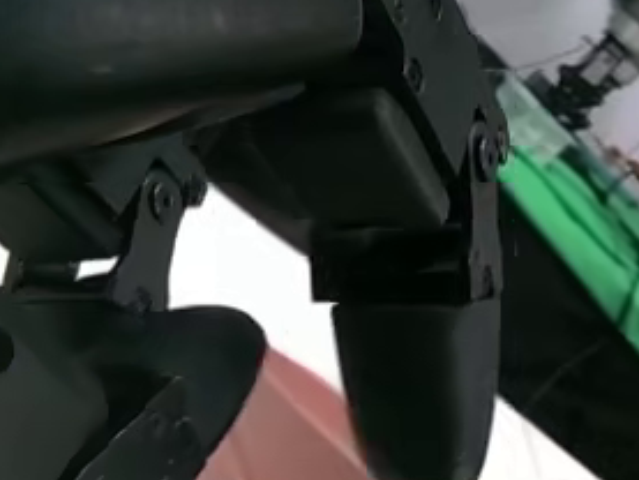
Operator: does point 377,432 exceed 8 cm in distance from the camera
Write 1 for yes and 0 for no.
Robot: 1
Operator: Point 393,423 is less than 6.4 cm from camera, true? Write 1 for yes and 0 for no.
Robot: 0
Operator: Say which is nearer to the lens: point 217,77 or point 86,192.
Robot: Point 217,77.
Operator: Who's farther from the camera here, point 439,455 or point 614,326?
Robot: Point 614,326.
Operator: Distance of point 367,285 from the lens? Give it in centimetres.
Robot: 13.7 cm.
Operator: I'd like to know the distance between point 614,326 and point 377,432. Give it in centimetres.
Robot: 100.2 cm.
